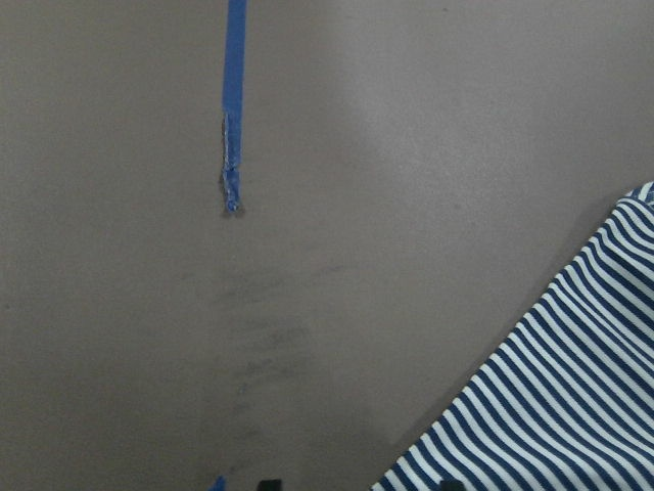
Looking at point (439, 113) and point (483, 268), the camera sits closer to point (483, 268).
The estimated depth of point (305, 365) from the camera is 18cm.
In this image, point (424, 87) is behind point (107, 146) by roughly 4cm.
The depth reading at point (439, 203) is 22cm.
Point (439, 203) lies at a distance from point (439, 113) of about 5cm.
